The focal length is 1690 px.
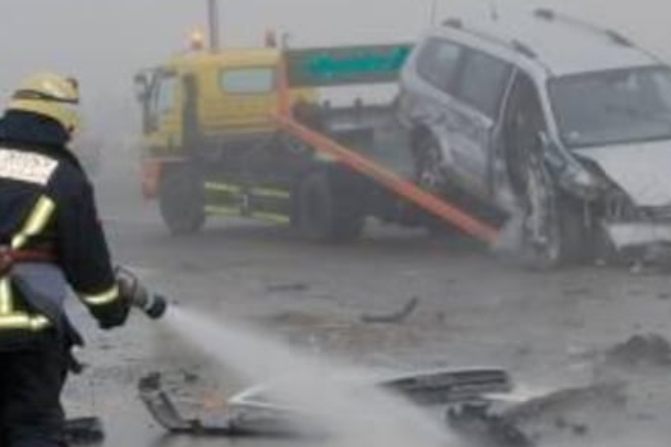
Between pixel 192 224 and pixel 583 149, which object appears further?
pixel 192 224

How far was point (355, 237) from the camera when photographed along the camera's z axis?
17.4 m

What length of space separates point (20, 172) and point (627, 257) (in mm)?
9147

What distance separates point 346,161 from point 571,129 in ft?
10.5

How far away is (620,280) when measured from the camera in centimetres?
1318

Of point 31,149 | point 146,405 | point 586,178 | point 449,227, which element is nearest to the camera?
point 31,149

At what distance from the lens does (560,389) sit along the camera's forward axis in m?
8.21

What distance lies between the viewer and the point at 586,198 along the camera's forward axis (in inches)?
542

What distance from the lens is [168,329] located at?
37.6ft

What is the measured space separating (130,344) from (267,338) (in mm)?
918

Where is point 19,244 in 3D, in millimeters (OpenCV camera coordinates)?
(-967, 63, 5166)

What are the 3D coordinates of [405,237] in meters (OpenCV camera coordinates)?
(0.76, 0.16, 18.41)

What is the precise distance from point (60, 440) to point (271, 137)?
1293cm

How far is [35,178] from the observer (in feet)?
17.1

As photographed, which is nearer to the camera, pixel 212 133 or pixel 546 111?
pixel 546 111

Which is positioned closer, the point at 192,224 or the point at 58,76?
the point at 58,76

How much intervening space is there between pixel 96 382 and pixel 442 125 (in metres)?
6.86

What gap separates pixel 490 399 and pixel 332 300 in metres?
4.94

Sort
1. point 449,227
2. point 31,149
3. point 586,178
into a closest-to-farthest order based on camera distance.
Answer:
1. point 31,149
2. point 586,178
3. point 449,227

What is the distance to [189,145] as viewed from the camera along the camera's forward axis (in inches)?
750

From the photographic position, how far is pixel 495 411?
7.70 meters

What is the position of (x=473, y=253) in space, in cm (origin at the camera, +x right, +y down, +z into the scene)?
(133, 29, 1621)

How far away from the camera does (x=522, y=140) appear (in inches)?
573
